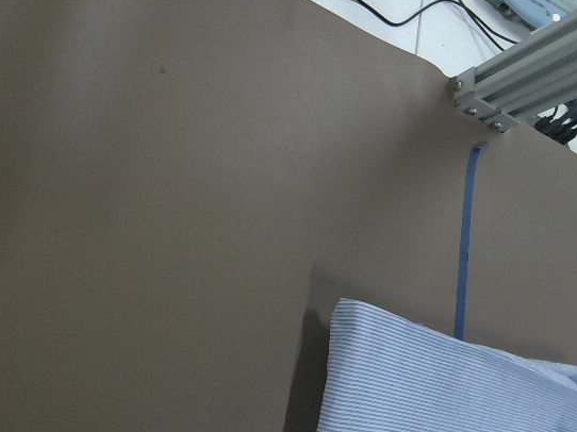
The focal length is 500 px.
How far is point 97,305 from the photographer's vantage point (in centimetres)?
27.2

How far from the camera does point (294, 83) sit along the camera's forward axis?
14.68 inches

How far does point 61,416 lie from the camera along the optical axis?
252 millimetres

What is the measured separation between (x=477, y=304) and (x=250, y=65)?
0.266 m

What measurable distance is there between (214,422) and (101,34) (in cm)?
24.8

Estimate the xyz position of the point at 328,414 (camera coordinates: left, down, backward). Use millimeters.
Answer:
(-24, 120, -301)

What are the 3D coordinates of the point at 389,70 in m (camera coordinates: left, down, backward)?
(-0.086, -0.124, -0.425)

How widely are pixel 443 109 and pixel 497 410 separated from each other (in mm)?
255

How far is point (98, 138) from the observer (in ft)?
0.960

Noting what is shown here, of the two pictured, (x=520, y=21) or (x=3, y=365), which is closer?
(x=3, y=365)

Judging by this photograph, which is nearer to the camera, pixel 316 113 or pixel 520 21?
pixel 316 113

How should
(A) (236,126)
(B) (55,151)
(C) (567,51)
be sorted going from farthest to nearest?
(C) (567,51), (A) (236,126), (B) (55,151)

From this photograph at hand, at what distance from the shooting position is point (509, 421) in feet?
1.313

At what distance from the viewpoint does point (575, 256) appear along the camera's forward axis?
49.5 centimetres

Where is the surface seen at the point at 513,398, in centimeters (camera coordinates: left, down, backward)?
(-17.8, 14.4, -39.7)

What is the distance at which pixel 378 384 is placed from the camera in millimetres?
325

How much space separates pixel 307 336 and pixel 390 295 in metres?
0.079

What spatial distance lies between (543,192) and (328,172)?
25.2 centimetres

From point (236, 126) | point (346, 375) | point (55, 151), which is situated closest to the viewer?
point (55, 151)

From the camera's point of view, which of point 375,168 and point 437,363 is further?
point 375,168

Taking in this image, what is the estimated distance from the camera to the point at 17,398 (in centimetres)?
24.4

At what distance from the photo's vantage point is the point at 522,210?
470 mm

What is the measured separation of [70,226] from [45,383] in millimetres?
84
